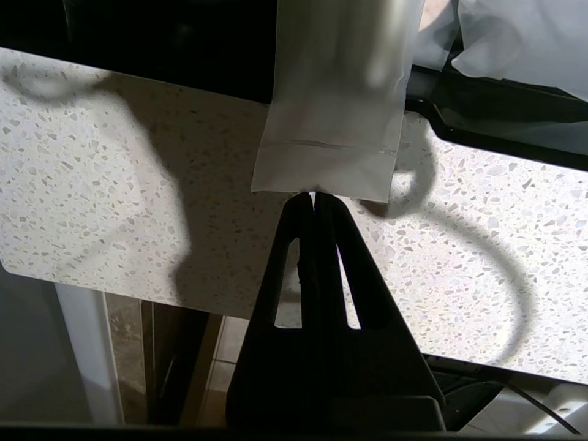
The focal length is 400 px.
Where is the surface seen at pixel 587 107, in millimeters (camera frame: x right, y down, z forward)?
(91, -35, 126)

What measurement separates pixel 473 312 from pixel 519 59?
0.162 metres

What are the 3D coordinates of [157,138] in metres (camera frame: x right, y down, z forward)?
(-0.060, -0.036, 0.175)

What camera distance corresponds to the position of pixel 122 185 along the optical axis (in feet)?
0.632

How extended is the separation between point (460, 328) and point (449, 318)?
0.012 m

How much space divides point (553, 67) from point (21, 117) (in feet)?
0.661

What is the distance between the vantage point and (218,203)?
0.195 meters

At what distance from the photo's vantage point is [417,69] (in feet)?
0.420

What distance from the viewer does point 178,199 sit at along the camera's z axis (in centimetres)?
19.6

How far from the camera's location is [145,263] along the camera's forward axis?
22.6 centimetres

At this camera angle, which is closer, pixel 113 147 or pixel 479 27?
pixel 479 27

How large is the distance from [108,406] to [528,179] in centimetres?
89.0

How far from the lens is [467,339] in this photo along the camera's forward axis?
251mm

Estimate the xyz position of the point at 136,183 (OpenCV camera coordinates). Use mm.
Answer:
(-76, -18, 191)

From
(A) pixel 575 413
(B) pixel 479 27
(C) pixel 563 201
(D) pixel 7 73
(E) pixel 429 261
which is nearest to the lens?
(B) pixel 479 27

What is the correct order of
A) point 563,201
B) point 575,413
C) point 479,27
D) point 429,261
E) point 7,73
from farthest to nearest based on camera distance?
point 575,413 > point 429,261 > point 563,201 > point 7,73 > point 479,27

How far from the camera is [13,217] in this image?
209mm

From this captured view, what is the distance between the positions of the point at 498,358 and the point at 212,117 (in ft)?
0.768

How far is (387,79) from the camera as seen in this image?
0.375ft

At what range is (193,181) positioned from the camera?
188mm

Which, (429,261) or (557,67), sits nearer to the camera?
(557,67)

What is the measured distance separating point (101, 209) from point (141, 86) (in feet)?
0.244
